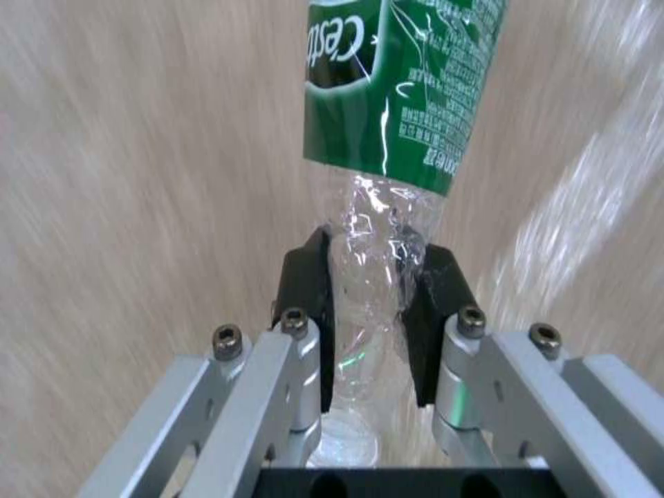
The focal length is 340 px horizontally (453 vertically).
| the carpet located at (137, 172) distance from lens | 34.1 centimeters |
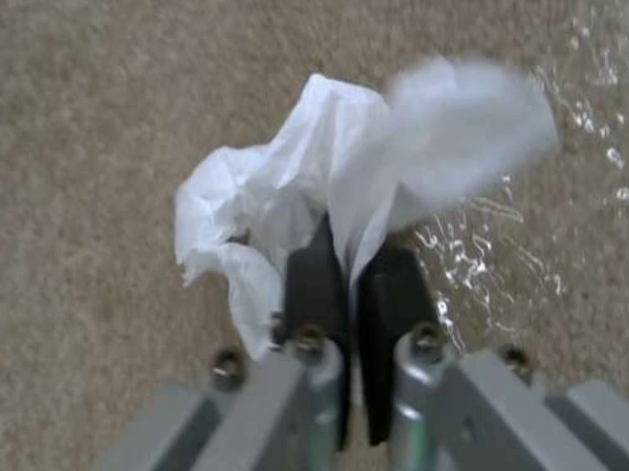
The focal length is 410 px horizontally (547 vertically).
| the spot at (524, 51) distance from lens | 12.9 centimeters |
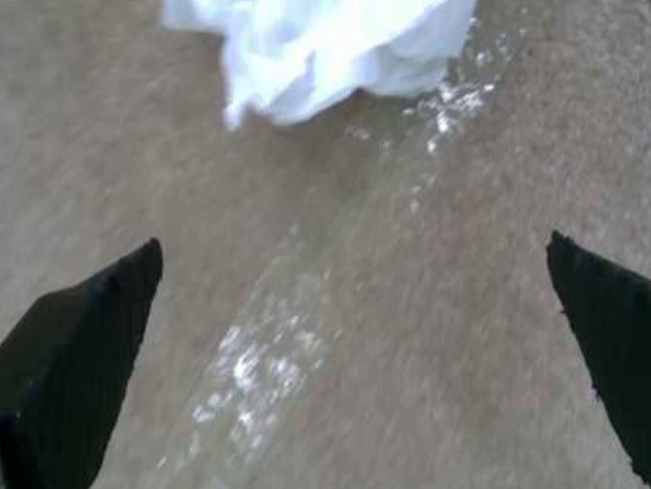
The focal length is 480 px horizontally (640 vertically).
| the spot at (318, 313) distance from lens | 20.6 centimeters |
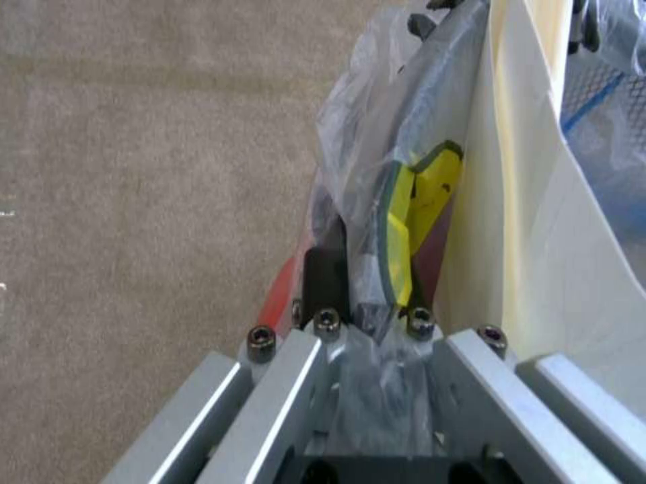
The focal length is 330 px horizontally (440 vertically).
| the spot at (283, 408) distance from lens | 7.3 centimeters |
